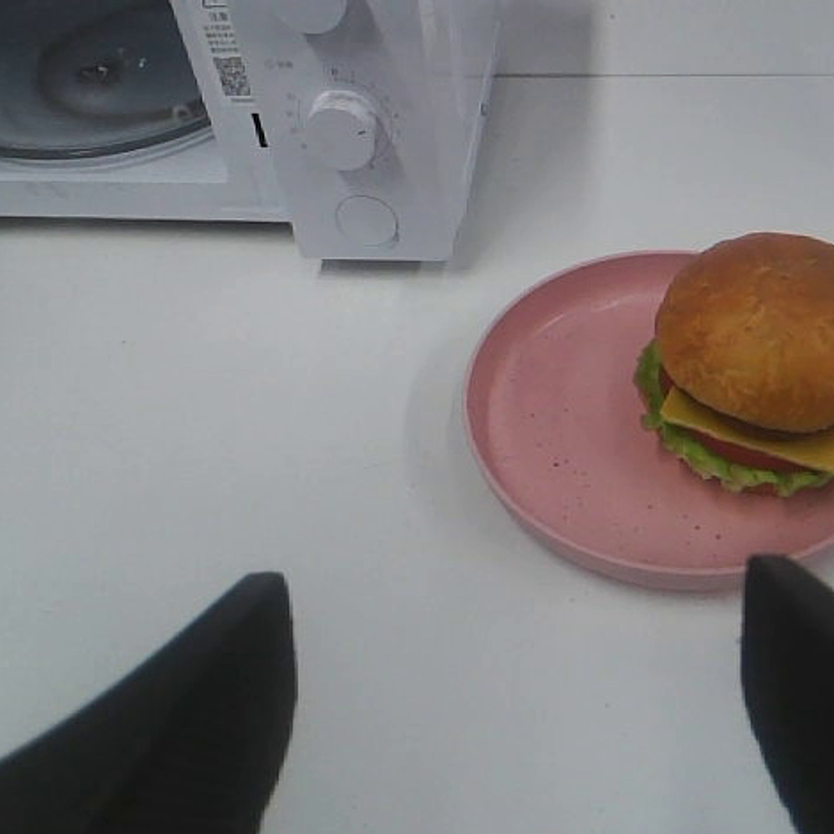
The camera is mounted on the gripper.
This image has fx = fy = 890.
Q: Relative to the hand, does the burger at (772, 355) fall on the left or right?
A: right
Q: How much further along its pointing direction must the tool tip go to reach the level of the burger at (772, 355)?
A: 25.3cm
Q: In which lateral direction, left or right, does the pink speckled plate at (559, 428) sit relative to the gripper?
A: right
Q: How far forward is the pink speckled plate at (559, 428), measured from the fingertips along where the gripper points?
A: 32.5cm
